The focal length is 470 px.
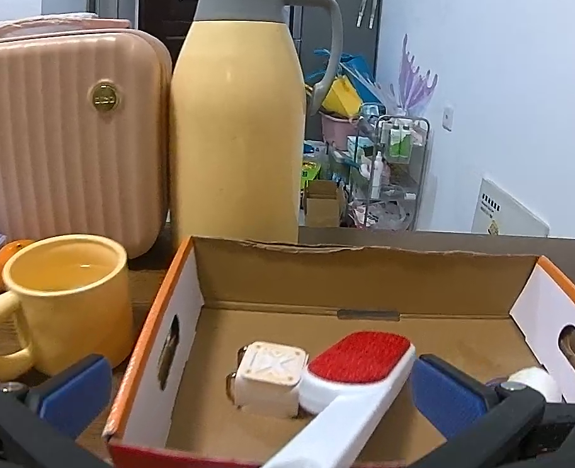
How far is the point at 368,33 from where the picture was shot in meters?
2.793

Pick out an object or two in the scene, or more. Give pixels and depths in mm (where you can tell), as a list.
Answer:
- open cardboard box [152,339]: 262 mm
- blue ring [533,383]
- yellow mug [63,301]: 282 mm
- small beige cube [268,377]: 288 mm
- peach case [32,137]: 395 mm
- yellow thermos [237,125]: 421 mm

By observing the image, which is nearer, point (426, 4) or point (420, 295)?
point (420, 295)

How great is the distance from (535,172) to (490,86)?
41.1 centimetres

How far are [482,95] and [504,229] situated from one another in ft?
1.682

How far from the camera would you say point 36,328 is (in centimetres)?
28.7

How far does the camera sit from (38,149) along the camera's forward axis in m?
0.400

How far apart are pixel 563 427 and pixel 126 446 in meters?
0.171

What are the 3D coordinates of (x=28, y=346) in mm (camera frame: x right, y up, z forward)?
(-190, -83, 302)

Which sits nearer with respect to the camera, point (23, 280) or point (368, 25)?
point (23, 280)

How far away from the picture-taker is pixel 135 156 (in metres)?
0.417

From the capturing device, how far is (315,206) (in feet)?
7.148

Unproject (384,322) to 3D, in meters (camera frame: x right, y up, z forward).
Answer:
(0.087, -0.079, 0.411)

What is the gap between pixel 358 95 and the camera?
101.12 inches

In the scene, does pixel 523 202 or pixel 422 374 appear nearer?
pixel 422 374

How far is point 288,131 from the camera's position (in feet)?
1.475

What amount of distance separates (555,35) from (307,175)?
172.6 centimetres

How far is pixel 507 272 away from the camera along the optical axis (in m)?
0.407
